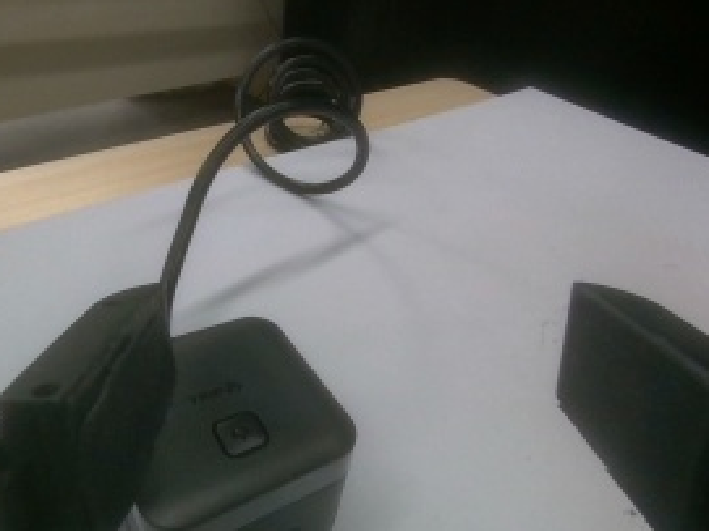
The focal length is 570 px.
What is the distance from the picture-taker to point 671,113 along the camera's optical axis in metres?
0.751

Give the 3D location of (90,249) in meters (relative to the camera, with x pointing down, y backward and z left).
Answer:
(-0.008, -0.285, 0.137)

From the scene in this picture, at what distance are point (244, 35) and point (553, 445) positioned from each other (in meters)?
1.667

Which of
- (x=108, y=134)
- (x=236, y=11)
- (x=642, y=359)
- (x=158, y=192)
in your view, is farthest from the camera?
(x=236, y=11)

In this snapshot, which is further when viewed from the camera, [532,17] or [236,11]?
[236,11]

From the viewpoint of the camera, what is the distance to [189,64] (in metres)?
1.582

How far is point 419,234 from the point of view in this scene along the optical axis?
351 mm

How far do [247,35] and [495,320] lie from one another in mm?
1595

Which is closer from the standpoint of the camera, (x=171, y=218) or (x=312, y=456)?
(x=312, y=456)

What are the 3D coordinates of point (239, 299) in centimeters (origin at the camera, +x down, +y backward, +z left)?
(1.7, -27.5, 5.7)

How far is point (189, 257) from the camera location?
294 millimetres

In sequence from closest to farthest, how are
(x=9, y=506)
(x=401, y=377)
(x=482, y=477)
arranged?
(x=9, y=506), (x=482, y=477), (x=401, y=377)

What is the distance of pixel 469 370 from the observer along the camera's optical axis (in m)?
0.264

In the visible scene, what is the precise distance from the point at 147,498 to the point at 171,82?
1619 mm

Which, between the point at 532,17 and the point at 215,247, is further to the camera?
the point at 532,17

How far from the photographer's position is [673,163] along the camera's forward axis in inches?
20.09

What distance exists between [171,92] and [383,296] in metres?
1.658

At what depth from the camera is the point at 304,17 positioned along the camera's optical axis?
5.149ft

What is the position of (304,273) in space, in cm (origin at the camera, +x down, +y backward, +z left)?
(0.4, -30.0, 2.7)

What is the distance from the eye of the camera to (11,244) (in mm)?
279

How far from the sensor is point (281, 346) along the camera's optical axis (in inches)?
6.87

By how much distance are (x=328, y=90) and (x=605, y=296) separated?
38.4 centimetres

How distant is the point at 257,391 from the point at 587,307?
9.6cm
